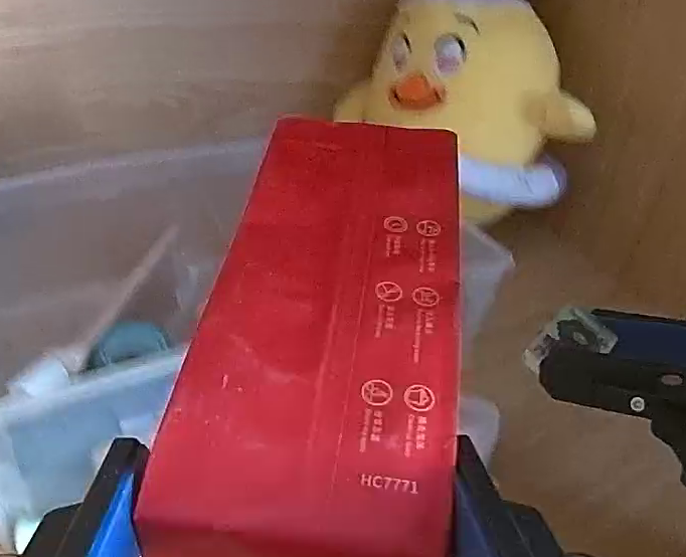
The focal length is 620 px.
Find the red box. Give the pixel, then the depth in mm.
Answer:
(325, 350), 117 mm

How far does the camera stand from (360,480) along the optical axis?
103 mm

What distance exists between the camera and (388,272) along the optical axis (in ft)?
0.429

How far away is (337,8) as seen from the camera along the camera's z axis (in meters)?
0.456

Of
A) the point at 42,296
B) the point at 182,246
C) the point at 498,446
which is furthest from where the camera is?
the point at 182,246

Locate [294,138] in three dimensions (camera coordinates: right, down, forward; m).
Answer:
(-0.013, -0.038, 0.166)

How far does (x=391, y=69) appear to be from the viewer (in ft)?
1.416

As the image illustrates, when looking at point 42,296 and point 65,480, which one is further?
point 42,296

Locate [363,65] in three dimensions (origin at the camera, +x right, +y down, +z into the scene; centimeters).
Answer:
(1.9, -17.9, 50.1)

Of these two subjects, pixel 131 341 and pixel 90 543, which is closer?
pixel 90 543

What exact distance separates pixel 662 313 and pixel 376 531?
0.402 m

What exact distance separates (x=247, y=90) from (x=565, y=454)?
13.39 inches

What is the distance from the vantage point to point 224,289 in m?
0.124

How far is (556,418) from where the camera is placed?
1.043ft

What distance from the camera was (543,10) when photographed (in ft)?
1.471

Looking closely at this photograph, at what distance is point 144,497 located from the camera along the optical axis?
9.7 cm

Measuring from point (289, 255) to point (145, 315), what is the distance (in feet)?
0.732

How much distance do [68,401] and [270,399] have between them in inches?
4.20
